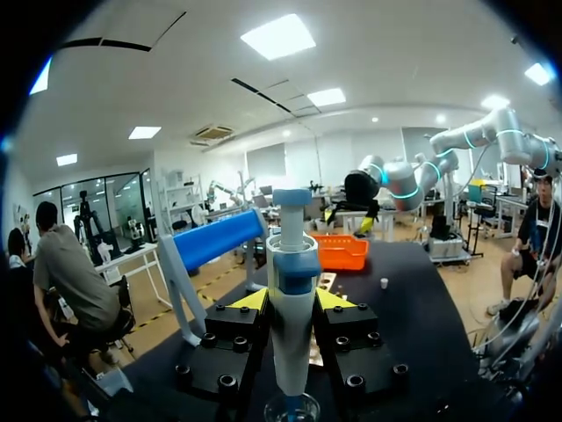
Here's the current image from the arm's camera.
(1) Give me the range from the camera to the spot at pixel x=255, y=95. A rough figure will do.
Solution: 248 cm.
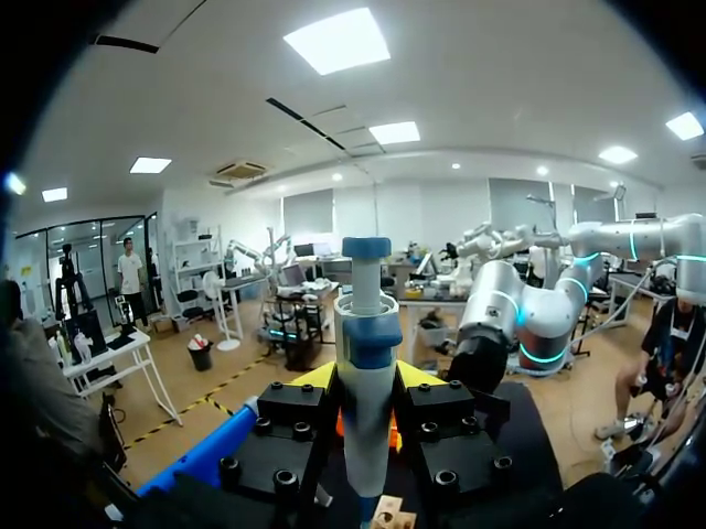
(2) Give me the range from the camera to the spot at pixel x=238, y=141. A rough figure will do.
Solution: 233 cm.
